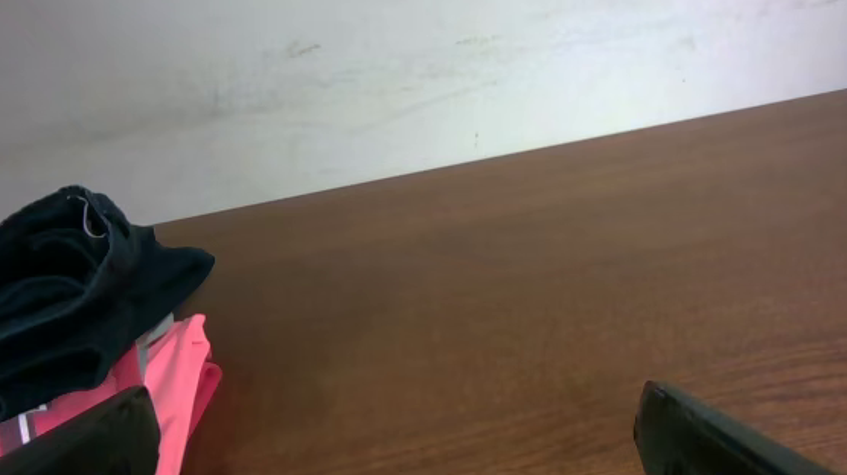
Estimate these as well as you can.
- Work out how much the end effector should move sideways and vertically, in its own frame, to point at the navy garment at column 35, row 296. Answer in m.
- Shift 0.163 m to the left and 0.049 m down.
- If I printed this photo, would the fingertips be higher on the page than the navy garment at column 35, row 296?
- No.
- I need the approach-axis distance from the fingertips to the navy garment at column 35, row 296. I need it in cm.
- I'd say 11.4 cm.
